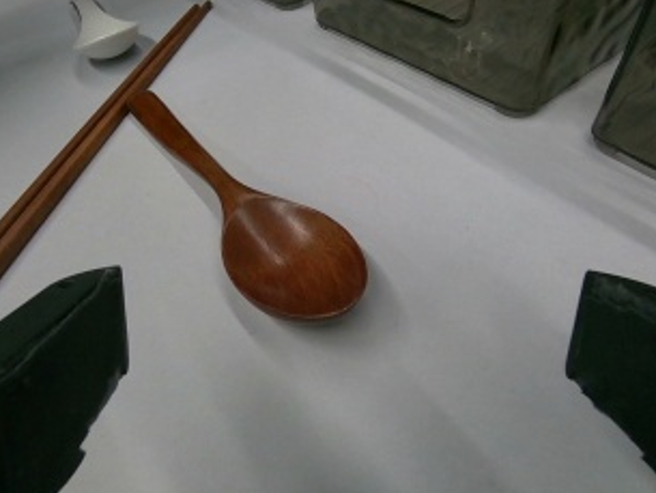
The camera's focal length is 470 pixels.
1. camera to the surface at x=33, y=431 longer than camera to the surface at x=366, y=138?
no
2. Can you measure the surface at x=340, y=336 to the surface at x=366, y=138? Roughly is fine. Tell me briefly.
Around 10 cm, point to point.
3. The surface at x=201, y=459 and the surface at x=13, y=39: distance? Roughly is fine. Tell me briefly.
Roughly 35 cm.
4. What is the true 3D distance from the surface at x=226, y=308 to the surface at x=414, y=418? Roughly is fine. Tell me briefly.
Just about 7 cm.
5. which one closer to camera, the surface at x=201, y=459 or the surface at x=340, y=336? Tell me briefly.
The surface at x=201, y=459, by the look of it.
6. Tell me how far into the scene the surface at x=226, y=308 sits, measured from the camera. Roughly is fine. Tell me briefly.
Estimated at 16 cm.
